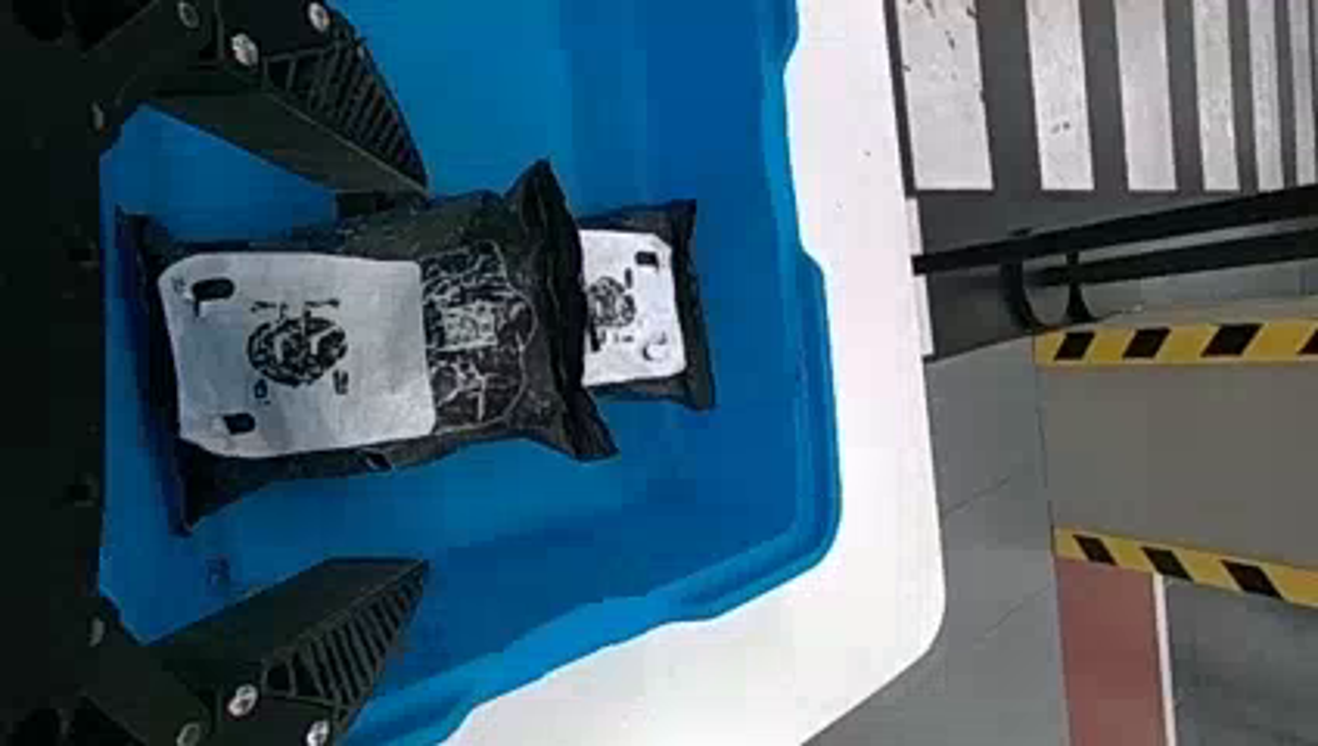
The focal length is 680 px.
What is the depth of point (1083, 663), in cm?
226.5
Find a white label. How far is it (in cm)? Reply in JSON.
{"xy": [293, 324], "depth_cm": 17.9}
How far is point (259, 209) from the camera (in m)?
0.21
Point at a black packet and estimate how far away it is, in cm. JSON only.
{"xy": [474, 256], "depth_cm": 19.4}
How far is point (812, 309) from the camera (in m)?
0.26
